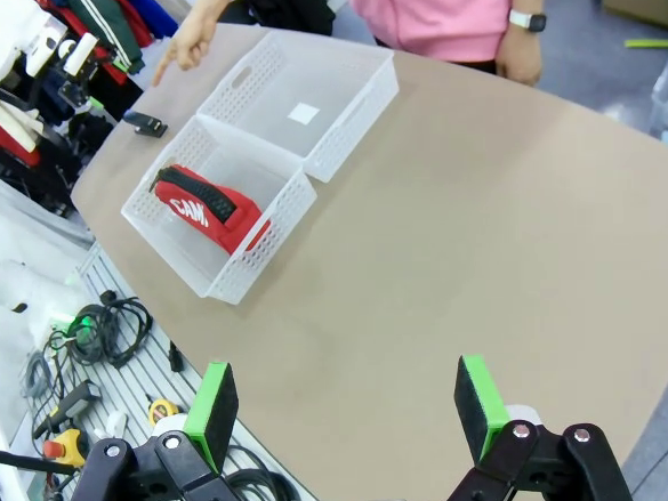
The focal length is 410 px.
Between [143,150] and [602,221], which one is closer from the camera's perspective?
[602,221]

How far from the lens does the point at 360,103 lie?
0.542m

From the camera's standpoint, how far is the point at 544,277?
0.416m

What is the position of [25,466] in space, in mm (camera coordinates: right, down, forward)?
(-573, 399, 538)

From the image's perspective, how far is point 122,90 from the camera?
5.840 feet

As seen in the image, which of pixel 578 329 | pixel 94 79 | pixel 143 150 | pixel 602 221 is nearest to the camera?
pixel 578 329

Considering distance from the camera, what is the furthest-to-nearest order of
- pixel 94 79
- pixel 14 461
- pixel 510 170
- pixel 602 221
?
1. pixel 94 79
2. pixel 14 461
3. pixel 510 170
4. pixel 602 221

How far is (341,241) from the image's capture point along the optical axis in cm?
53.8

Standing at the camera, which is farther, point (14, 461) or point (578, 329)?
point (14, 461)

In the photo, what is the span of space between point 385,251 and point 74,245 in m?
2.107

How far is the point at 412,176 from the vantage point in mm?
536

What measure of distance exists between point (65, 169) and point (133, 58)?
57.18 inches

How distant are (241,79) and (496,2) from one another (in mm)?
477

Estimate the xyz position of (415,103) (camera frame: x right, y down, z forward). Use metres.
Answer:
(0.120, -0.220, 0.586)

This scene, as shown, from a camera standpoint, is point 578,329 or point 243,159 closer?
point 578,329

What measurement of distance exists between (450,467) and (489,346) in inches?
5.28

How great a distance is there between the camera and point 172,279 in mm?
634

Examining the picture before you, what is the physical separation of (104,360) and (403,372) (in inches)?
28.06

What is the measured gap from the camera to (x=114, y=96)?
69.93 inches

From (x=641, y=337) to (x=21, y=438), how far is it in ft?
4.492

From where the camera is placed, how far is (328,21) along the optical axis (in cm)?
205.2

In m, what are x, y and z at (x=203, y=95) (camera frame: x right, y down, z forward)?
(-0.283, -0.336, 0.828)

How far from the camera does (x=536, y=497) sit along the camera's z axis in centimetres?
32.6
